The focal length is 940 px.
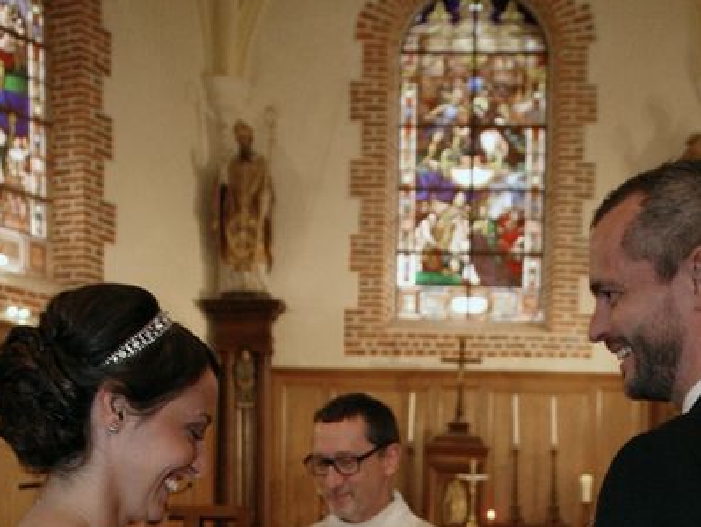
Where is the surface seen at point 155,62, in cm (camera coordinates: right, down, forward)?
(-199, -206, 1005)

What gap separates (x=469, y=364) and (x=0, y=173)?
4.94m

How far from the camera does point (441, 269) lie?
10624 millimetres

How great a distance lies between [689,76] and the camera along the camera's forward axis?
1007 cm

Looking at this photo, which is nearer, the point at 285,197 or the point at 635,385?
the point at 635,385

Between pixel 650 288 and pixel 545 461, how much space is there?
866cm

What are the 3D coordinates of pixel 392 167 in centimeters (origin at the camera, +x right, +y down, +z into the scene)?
(48, -107, 1065)

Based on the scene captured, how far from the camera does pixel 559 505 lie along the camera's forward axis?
966 centimetres

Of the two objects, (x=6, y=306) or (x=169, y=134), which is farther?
(x=169, y=134)

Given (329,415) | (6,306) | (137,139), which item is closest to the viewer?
(329,415)

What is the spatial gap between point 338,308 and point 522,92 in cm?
327

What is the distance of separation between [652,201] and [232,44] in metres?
9.32

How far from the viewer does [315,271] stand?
1035 cm

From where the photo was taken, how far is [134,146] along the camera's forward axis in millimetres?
9794

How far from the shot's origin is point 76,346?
163 cm

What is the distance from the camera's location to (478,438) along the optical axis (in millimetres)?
9134

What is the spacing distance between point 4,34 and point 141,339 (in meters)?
8.29

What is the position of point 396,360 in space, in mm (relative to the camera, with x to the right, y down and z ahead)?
(497, 1059, 10181)

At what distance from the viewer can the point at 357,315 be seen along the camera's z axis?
10.3 meters

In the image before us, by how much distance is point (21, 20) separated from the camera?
9.32 m

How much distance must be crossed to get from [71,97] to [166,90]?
3.48ft

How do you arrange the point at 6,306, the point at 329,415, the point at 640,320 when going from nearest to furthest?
the point at 640,320 → the point at 329,415 → the point at 6,306

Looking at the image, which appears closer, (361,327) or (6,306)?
(6,306)
